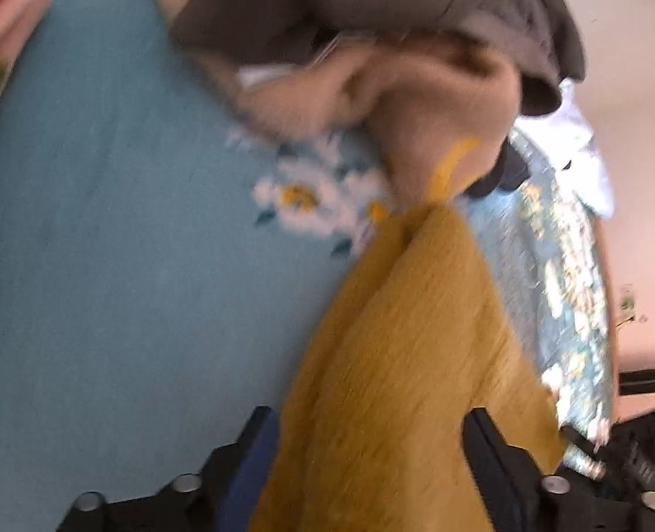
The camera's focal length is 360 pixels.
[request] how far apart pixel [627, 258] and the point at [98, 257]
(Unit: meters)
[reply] Around 2.32 m
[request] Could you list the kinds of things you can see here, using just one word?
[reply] Fabrics
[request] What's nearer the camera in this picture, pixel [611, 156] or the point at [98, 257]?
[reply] The point at [98, 257]
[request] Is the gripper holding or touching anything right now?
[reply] A mustard-yellow cloth lies between its open jaws, but it's not clear whether they are touching it.
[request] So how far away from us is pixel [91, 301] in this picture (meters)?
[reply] Around 0.10 m
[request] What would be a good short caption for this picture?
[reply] Gripper over cloths on flowered fabric
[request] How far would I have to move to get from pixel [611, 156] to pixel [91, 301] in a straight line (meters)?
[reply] Around 2.53 m
